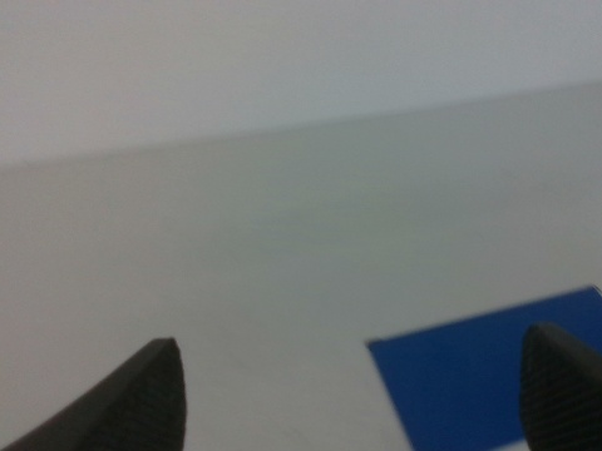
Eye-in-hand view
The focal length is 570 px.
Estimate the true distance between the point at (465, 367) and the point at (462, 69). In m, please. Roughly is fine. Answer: Somewhere around 0.39 m.
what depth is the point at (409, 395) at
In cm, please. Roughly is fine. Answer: 38 cm, roughly.
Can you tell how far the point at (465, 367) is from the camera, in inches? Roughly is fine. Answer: Depth: 16 in.
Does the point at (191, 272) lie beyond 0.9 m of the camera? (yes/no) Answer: no
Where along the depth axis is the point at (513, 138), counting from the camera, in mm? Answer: 620 mm or so.
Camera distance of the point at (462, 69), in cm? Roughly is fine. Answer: 66 cm or so.
